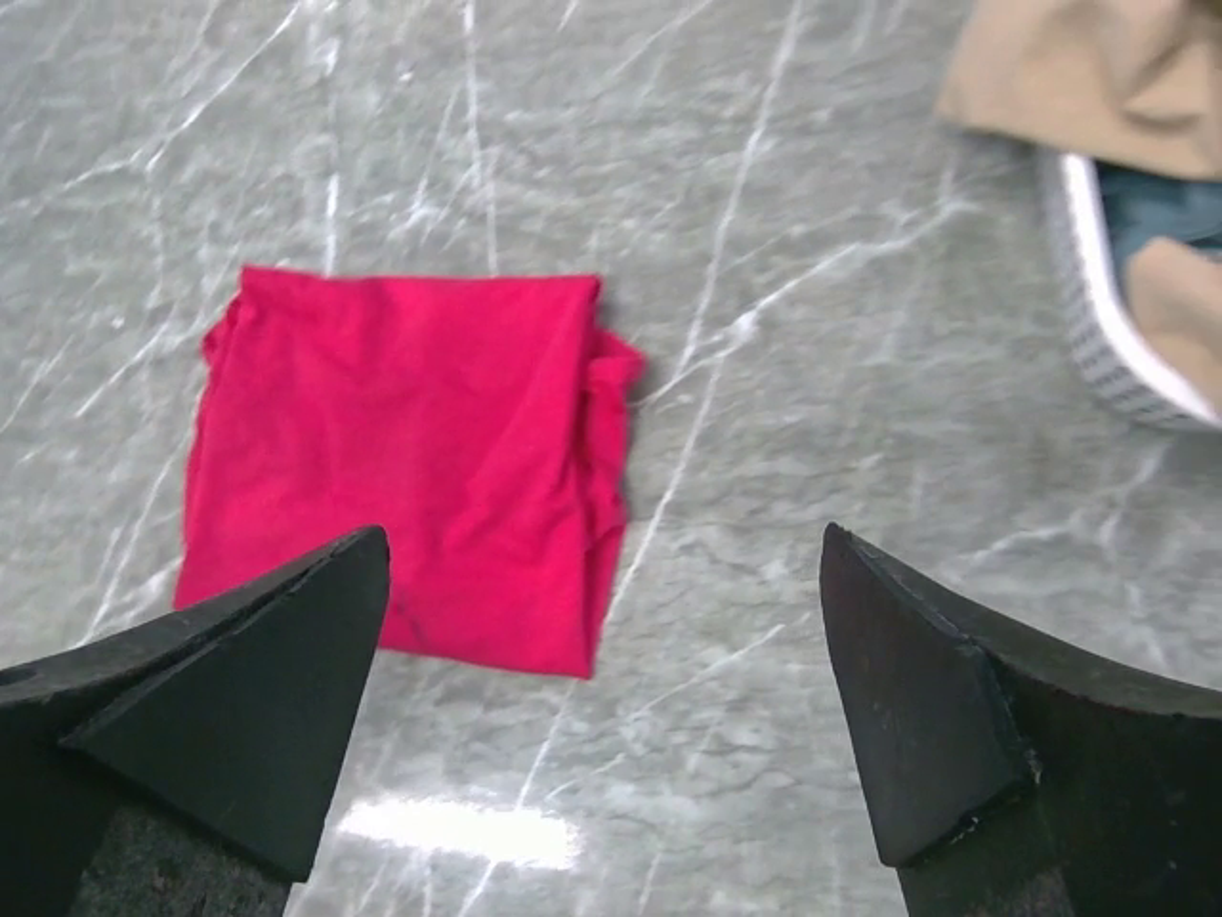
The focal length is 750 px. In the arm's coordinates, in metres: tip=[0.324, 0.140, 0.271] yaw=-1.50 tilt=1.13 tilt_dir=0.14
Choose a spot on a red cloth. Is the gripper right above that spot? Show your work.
Red cloth: at (440, 411)
Where the gripper would land: (694, 612)
Error right in the picture: about -0.135 m
Error up in the picture: about 0.107 m
Picture right, in the arm's axes = (cos(yaw), sin(yaw)) = (cos(-1.50), sin(-1.50)) = (0.071, -0.997)
Picture up, in the arm's axes = (-sin(yaw), cos(yaw)) = (0.997, 0.071)
Move = error right * picture right + error up * picture up = -0.135 * (0.071, -0.997) + 0.107 * (0.997, 0.071) = (0.097, 0.142) m
Goal = tip + move = (0.324, 0.140) + (0.097, 0.142) = (0.421, 0.282) m
Distance to move = sqrt(0.097^2 + 0.142^2) = 0.172 m
Lined up (within 0.02 m)? 0.172 >= 0.02, so no
